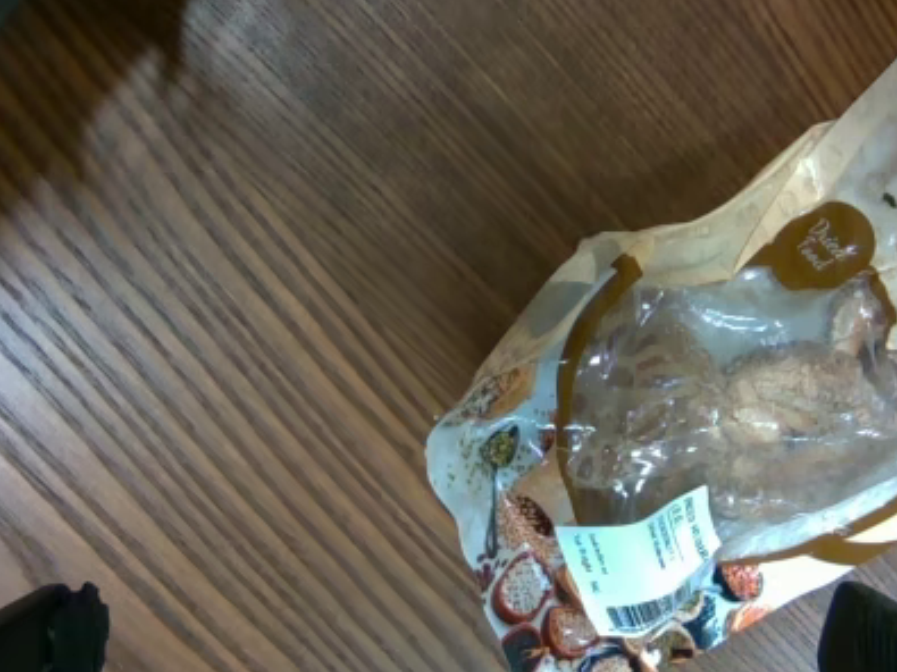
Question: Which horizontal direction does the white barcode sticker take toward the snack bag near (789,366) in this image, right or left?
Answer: Right.

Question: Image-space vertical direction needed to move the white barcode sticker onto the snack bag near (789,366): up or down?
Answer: Up.

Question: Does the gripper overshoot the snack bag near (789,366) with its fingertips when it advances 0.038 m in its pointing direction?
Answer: Nope.

